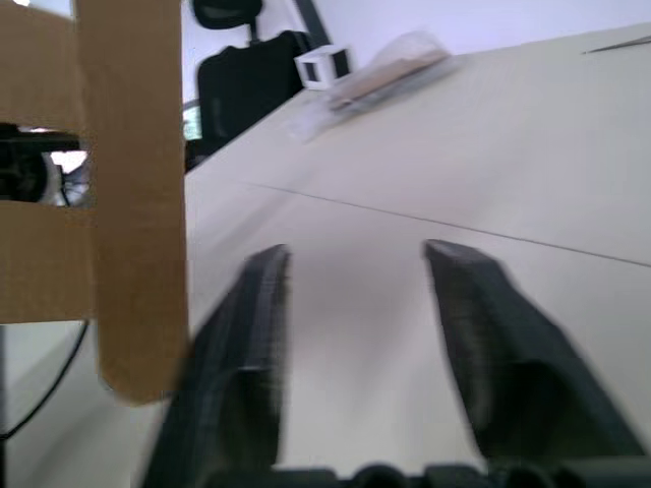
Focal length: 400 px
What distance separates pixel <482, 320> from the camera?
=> The camera is 7.0 cm from pixel <482, 320>.
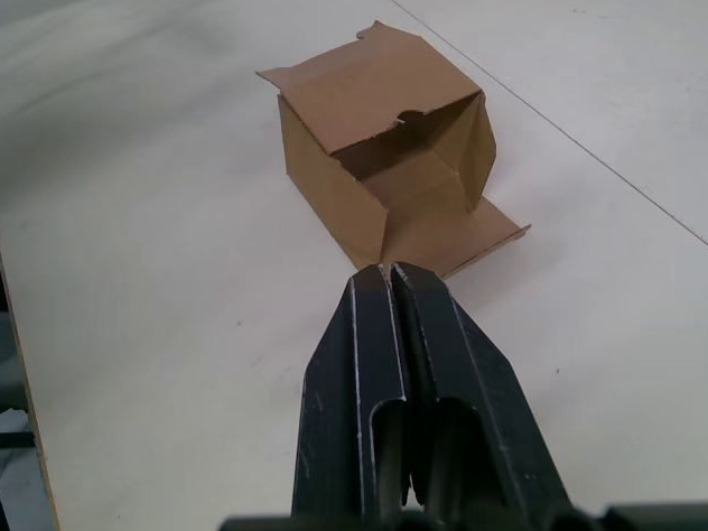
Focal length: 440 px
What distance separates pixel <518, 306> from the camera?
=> The camera is 24.6 cm from pixel <518, 306>.
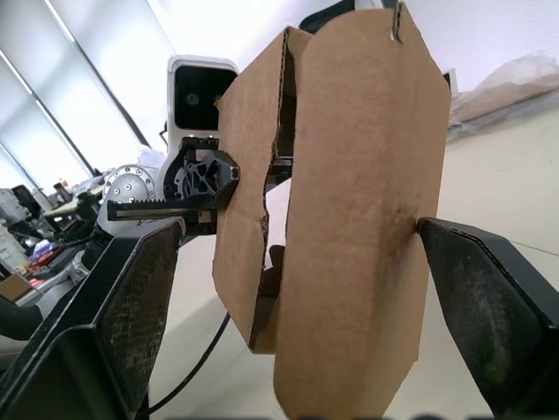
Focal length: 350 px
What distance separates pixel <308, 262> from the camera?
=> The camera is 8.4 cm from pixel <308, 262>.
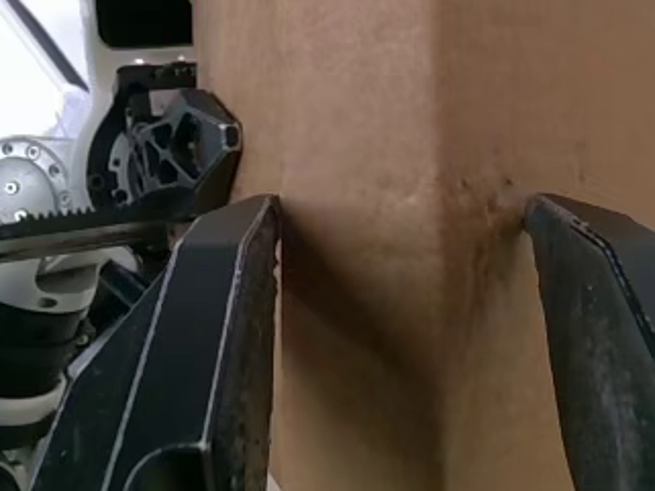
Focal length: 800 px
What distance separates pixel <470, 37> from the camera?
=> The camera is 9.1 cm from pixel <470, 37>.
